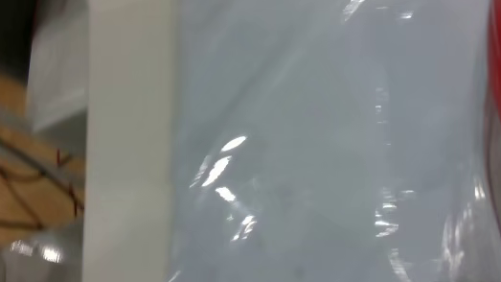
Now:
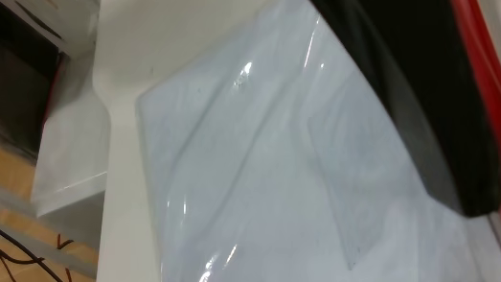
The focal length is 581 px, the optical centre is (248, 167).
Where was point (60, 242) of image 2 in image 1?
[60, 158]
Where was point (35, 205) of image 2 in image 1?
[31, 120]
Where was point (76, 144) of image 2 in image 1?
[65, 57]
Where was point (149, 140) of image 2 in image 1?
[127, 19]
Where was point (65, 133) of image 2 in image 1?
[54, 48]
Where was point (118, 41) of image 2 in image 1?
out of view
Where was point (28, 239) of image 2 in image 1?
[26, 155]
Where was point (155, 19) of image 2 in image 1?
out of view
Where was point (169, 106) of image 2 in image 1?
out of view
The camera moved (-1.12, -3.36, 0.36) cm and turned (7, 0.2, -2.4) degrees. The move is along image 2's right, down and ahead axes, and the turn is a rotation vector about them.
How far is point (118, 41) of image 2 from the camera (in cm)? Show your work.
Same point in image 1: out of view, so can't triangulate
Estimated depth ~ 45.5 cm
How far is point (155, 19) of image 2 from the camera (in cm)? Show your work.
Same point in image 1: out of view, so can't triangulate
Estimated depth ~ 43.7 cm
